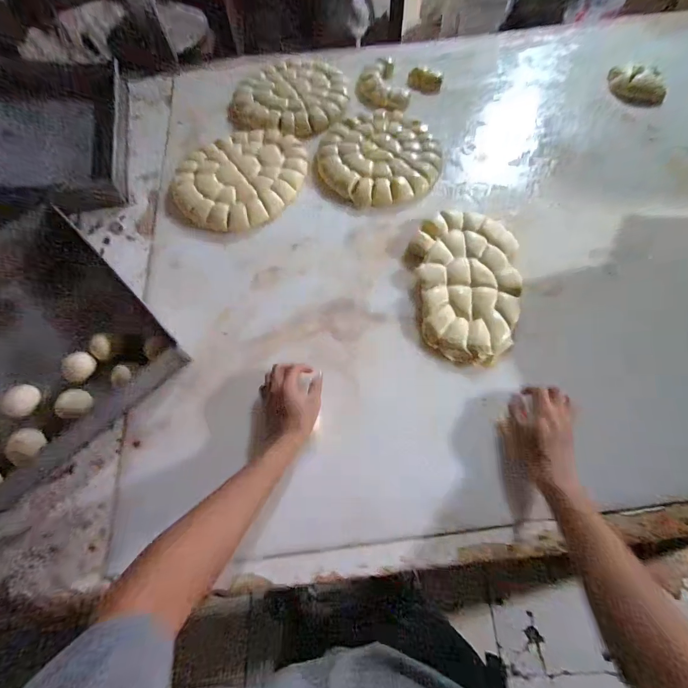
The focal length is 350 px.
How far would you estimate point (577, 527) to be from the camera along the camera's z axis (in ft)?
1.362

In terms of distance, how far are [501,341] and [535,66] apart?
0.798m

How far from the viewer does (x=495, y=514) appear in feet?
1.574

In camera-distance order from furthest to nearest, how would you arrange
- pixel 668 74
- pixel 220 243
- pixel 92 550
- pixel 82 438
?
pixel 668 74, pixel 220 243, pixel 82 438, pixel 92 550

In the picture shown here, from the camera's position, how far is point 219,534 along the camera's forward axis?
0.387 metres

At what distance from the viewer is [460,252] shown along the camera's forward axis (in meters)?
0.634

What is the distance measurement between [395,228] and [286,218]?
8.48 inches

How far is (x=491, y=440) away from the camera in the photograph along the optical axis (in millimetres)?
517

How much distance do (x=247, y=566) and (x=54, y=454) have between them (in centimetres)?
33.1

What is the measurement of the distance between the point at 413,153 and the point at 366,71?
0.300 meters

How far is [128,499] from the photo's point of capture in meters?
0.507

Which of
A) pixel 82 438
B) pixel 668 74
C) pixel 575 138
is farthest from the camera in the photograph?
pixel 668 74

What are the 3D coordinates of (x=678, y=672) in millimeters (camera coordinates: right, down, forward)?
(302, 296, 316)

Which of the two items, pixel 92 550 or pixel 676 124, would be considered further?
pixel 676 124

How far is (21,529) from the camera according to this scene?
0.490 meters

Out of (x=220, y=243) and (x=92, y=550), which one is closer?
(x=92, y=550)

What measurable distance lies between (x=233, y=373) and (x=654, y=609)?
587mm

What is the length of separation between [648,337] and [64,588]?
1.007m

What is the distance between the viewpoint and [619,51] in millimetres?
872

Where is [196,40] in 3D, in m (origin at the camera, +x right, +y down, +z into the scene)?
(-0.418, -0.865, 0.992)

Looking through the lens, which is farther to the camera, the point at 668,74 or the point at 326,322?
the point at 668,74

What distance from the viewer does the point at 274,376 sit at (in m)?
0.529

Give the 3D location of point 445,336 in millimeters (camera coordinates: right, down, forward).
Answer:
(167, -13, 572)
